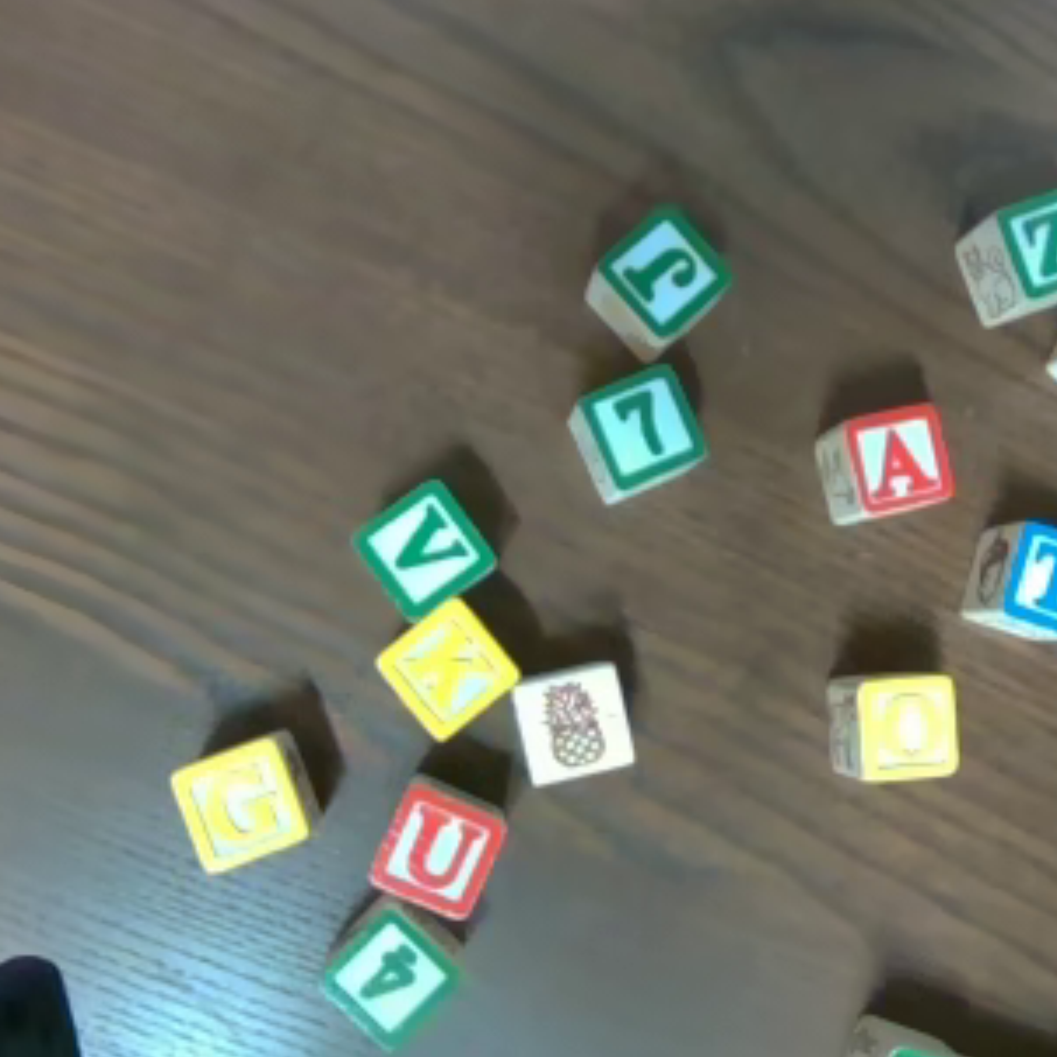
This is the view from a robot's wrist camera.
(1) Tell me the width of the yellow cube located at column 246, row 799 in the real world. Use a full sentence.
Solution: The real width of the yellow cube located at column 246, row 799 is roughly 1.4 inches.
(2) Along the viewing direction, how far away is the yellow cube located at column 246, row 799? Use a full sentence.
Solution: The range from the camera to the yellow cube located at column 246, row 799 is 12.3 inches.
